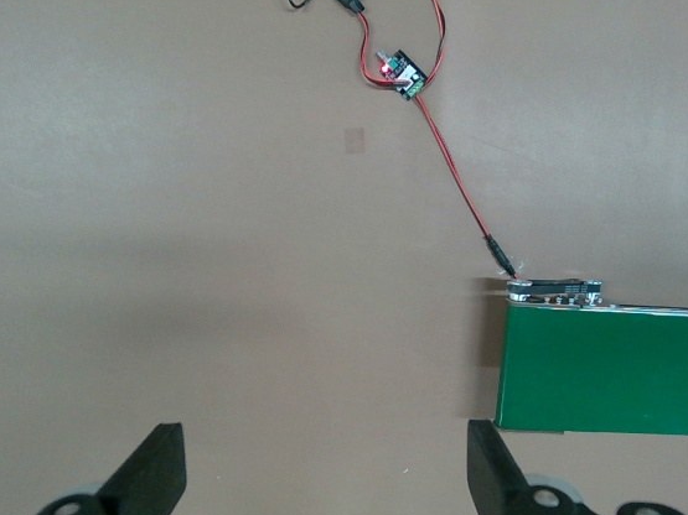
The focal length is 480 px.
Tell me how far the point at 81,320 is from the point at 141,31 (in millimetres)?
359

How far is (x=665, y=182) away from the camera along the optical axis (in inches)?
22.81

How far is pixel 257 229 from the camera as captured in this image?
59.4cm

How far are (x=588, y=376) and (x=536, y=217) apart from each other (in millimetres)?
199

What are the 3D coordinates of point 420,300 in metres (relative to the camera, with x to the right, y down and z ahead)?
(0.097, 0.054, 0.607)

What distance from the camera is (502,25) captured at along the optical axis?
55.1cm

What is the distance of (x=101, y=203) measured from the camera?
23.20 inches

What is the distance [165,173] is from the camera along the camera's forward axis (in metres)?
0.583

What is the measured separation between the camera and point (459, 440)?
0.637 metres

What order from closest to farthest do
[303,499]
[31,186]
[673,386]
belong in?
1. [673,386]
2. [31,186]
3. [303,499]

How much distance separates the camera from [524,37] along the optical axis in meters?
0.553

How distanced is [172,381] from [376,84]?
451 millimetres

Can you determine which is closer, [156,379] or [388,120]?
[388,120]

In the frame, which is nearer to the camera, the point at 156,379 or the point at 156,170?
the point at 156,170

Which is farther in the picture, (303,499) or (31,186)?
(303,499)

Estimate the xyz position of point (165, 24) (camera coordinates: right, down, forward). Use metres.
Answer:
(-0.206, -0.270, 0.555)

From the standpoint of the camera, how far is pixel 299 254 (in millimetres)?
598

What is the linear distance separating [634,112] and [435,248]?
0.957 ft

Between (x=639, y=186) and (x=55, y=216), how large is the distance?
2.360 feet

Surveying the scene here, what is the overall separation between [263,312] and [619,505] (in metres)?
0.556

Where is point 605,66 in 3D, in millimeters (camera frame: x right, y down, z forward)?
(313, -229, 557)

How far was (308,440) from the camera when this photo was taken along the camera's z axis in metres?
0.638

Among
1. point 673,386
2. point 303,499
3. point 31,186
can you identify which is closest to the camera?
point 673,386
